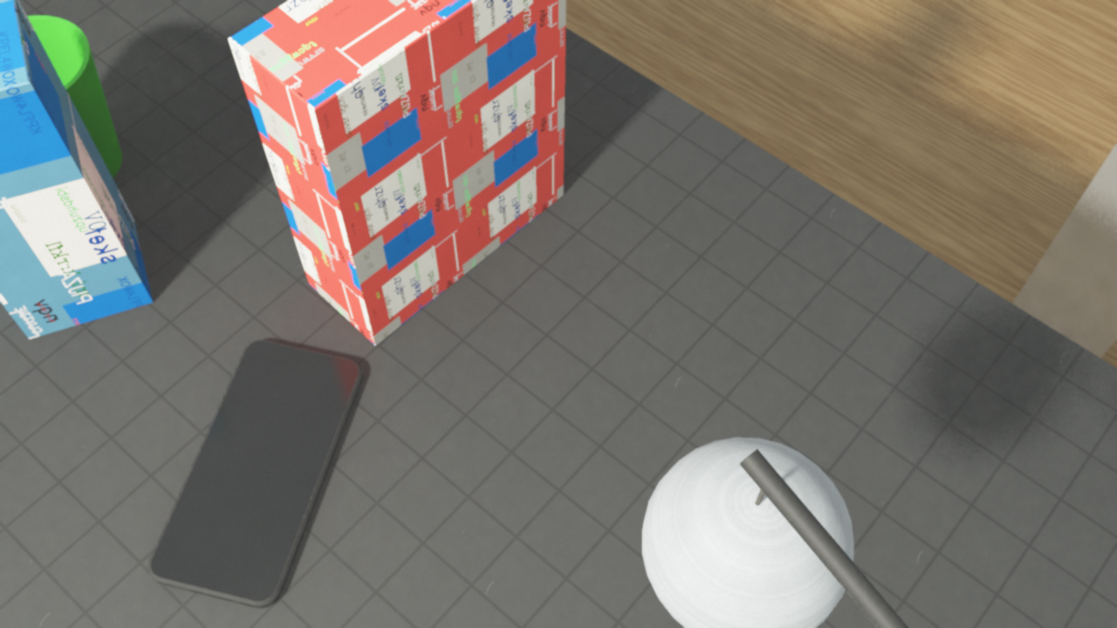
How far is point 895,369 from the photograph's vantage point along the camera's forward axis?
0.677m

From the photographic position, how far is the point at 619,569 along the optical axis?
2.004 ft

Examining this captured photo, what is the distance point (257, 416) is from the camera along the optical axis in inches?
25.54

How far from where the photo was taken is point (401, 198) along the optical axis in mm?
602

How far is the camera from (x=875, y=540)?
620 millimetres

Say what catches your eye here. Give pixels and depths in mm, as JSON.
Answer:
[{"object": "ball", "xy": [741, 541], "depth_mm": 330}]

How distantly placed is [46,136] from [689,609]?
1.343 feet

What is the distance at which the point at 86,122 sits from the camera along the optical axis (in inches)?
27.36

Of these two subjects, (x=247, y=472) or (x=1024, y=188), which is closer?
(x=247, y=472)

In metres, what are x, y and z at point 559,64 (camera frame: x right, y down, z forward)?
(0.001, -0.141, 0.637)

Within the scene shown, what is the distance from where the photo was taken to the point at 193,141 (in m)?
0.767

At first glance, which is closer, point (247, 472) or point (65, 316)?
point (247, 472)

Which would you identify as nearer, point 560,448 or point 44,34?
point 560,448

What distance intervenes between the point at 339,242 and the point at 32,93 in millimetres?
163

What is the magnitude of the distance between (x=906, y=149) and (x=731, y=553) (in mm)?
1661

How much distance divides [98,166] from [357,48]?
221 mm

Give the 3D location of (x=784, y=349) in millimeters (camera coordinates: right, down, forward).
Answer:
(137, 21, 684)

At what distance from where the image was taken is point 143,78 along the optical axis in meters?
0.797
